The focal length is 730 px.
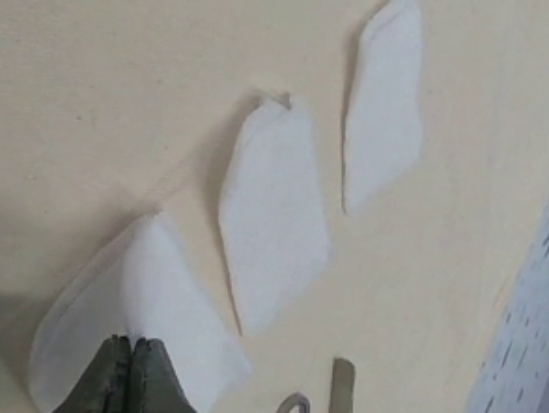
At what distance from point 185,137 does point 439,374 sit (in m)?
0.30

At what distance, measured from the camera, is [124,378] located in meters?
0.12

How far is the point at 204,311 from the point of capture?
0.642 ft

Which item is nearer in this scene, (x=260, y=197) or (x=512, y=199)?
(x=260, y=197)

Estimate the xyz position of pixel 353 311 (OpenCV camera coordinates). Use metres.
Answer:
(0.030, 0.041, 0.291)

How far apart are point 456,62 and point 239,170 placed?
149 mm

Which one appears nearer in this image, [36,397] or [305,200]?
[36,397]

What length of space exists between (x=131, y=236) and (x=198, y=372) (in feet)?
0.19

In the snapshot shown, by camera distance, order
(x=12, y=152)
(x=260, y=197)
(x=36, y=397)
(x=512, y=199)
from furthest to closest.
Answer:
(x=512, y=199), (x=260, y=197), (x=36, y=397), (x=12, y=152)

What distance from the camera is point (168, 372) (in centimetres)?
11.9

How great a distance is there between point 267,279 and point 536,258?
42.3 centimetres

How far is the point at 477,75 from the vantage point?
1.084 feet

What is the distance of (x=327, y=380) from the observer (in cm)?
29.0

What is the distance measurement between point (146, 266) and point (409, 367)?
236mm

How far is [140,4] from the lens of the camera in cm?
14.6

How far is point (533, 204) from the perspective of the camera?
486 mm

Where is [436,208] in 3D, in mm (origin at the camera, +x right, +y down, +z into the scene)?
(71, 1, 336)

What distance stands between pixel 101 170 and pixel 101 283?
2.6cm

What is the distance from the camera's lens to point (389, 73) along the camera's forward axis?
0.25m

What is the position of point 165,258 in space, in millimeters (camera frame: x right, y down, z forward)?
(-27, 13, 174)

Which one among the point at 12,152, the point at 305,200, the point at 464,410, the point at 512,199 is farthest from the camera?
the point at 464,410

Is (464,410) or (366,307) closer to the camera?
(366,307)

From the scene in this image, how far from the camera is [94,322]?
159 millimetres
